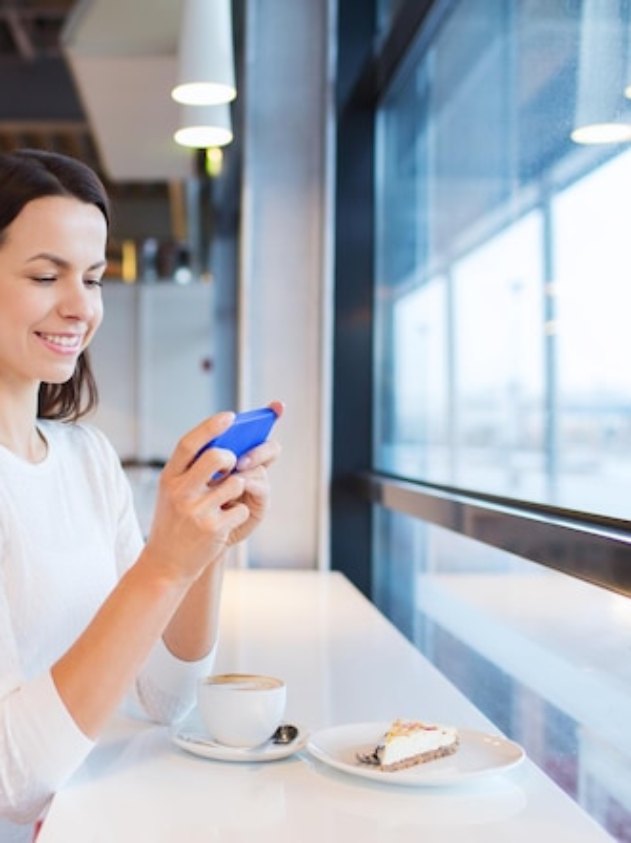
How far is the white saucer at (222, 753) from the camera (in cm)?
123.1
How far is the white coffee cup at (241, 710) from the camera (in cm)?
123.1
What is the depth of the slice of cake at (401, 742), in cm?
118.4
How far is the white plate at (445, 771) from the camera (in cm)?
119.3
